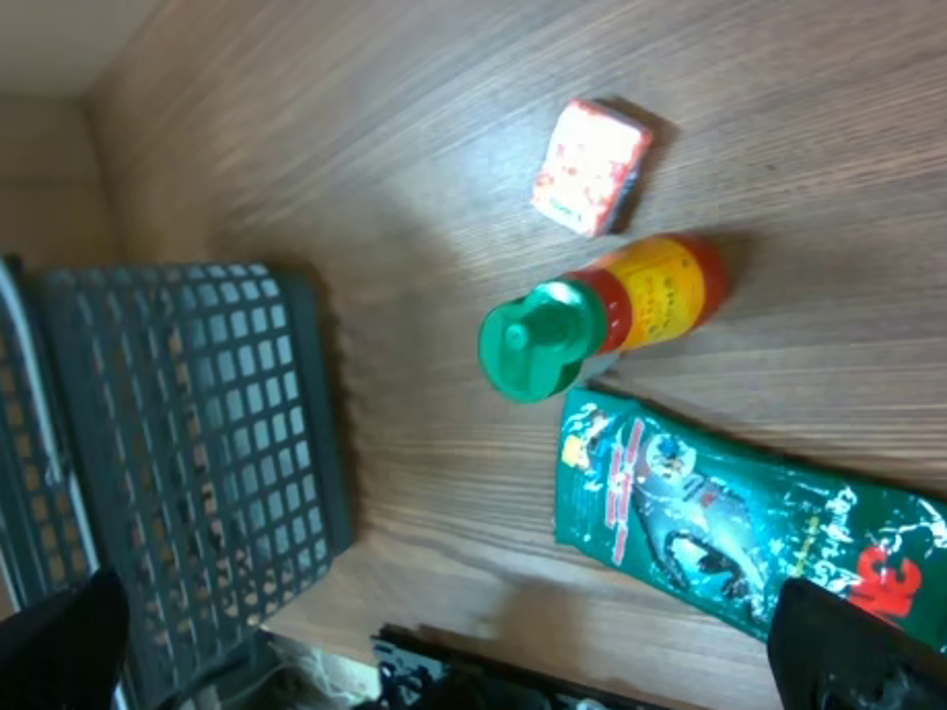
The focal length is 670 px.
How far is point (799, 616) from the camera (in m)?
0.087
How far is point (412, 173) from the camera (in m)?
0.556
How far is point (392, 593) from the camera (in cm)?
71.1
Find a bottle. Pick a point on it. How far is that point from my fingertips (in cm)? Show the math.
Where the fingertips would meet: at (447, 609), depth ≈ 9.5 cm
Bottle: at (626, 303), depth ≈ 31.8 cm
Forward = object depth - fingertip depth = 31.8 - 9.5 = 22.3 cm
Right of the fingertips ≈ 8.5 cm
Down from the fingertips ≈ -6.4 cm
Straight-line distance = √(forward² + right² + down²) = √(22.3² + 8.5² + (-6.4)²) = 24.7 cm
